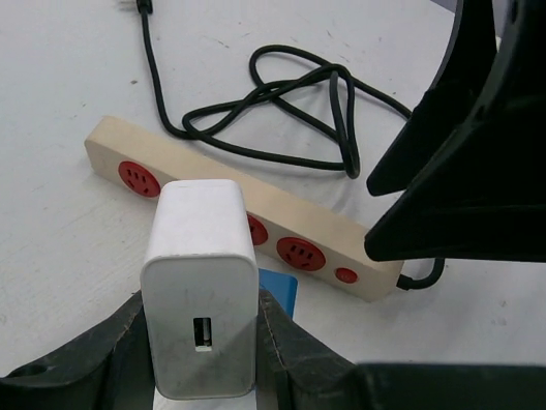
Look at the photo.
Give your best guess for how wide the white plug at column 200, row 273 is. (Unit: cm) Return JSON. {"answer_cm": 3.1}
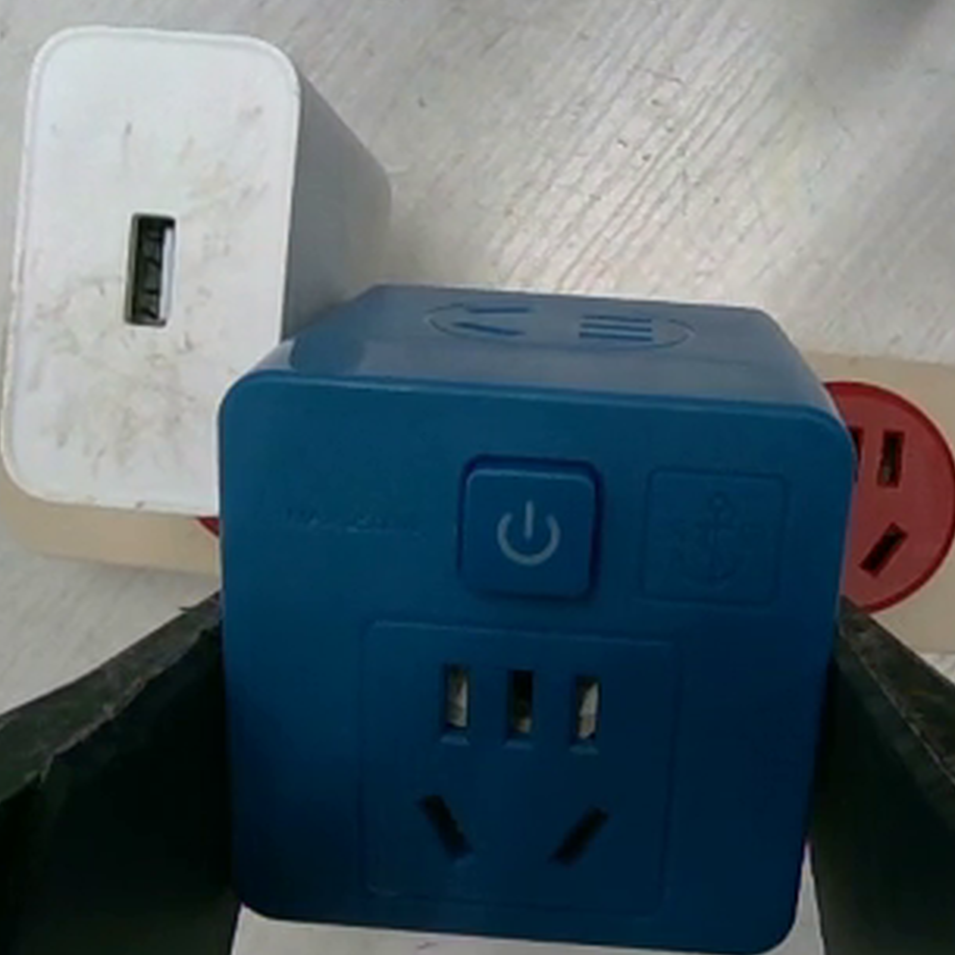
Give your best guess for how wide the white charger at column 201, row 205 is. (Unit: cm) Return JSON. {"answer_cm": 3.8}
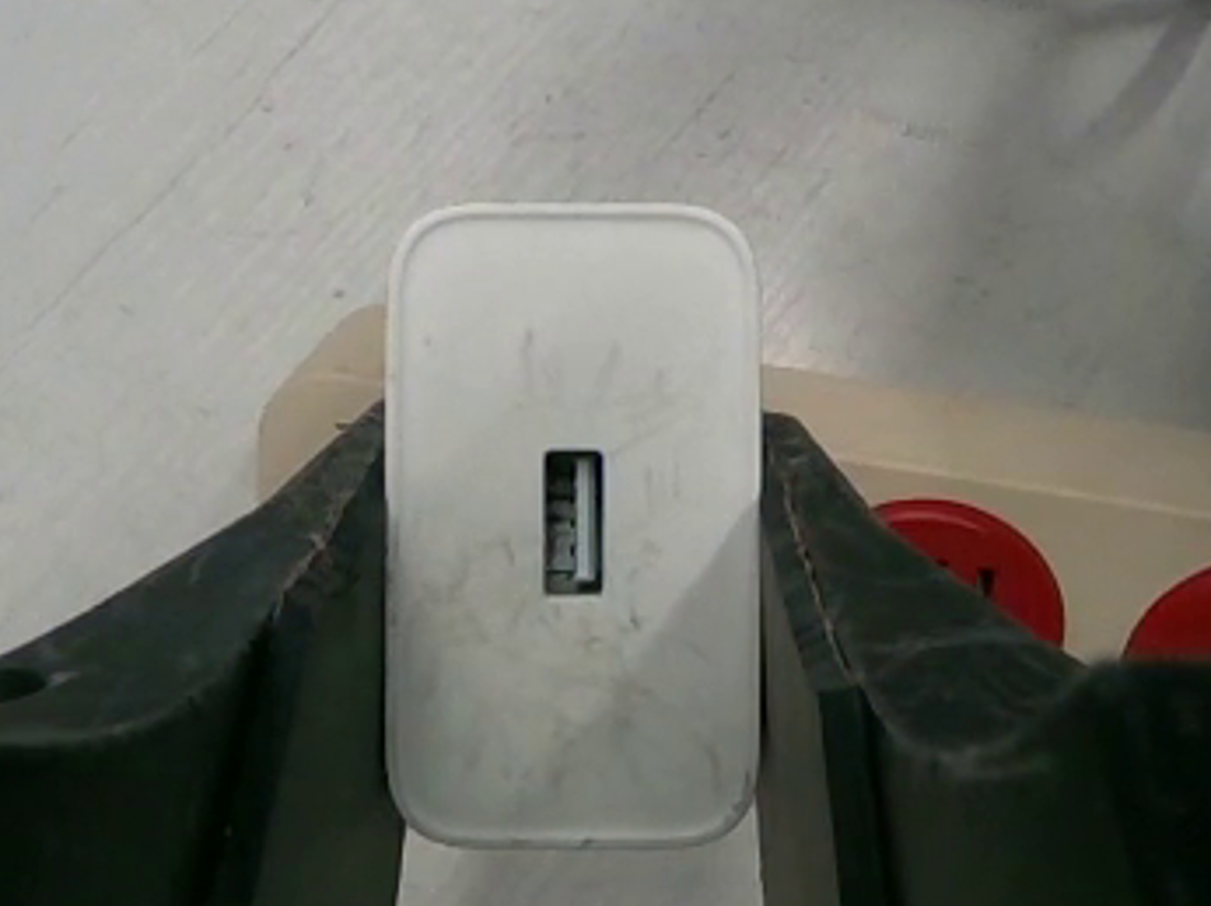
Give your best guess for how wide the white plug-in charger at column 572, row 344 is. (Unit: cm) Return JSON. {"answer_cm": 3.1}
